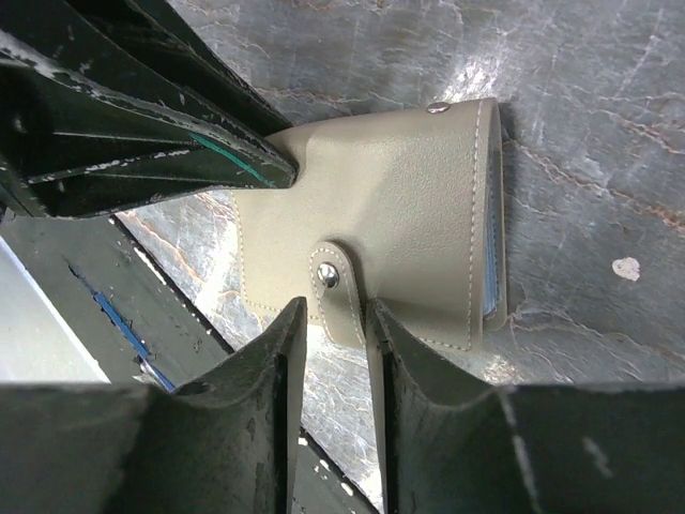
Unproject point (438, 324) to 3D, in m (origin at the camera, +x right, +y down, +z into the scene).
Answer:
(0.033, 0.022, 0.140)

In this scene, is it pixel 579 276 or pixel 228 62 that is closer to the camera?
pixel 579 276

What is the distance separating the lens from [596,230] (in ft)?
0.39

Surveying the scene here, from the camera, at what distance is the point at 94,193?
0.442 feet

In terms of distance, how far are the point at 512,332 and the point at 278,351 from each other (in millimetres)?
83

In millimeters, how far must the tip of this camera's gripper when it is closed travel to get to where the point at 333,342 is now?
23

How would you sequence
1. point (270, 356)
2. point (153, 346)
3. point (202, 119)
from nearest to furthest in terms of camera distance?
1. point (270, 356)
2. point (202, 119)
3. point (153, 346)

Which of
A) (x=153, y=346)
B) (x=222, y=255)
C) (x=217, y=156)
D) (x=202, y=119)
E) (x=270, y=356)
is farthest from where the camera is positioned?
(x=153, y=346)

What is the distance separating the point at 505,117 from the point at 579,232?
4.0cm

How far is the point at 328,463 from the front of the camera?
202 mm

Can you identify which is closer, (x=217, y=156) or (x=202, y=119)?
(x=202, y=119)

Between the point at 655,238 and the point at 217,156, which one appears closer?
the point at 655,238

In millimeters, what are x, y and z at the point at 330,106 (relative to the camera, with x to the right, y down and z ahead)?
(-4, -56, 155)

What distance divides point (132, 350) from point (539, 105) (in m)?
0.26

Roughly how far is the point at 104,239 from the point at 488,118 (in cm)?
24.0

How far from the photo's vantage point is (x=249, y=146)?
0.13m

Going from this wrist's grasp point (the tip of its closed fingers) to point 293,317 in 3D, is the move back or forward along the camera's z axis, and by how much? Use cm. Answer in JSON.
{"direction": "back", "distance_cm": 2.7}

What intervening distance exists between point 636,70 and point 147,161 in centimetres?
14.1

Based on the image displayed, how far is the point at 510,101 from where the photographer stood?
0.12 meters

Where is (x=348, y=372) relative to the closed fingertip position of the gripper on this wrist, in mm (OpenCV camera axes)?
(5, 31, 32)

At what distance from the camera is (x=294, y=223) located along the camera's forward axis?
15.8cm

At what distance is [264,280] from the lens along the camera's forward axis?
0.576 ft

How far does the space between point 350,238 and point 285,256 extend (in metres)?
0.03

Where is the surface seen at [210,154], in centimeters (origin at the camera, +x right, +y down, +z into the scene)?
(-4.2, -3.3, 13.4)

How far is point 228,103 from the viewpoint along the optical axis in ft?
0.44

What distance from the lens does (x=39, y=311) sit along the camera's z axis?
336mm

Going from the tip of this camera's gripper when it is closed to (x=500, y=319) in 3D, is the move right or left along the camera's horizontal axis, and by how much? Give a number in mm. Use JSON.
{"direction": "right", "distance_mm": 54}
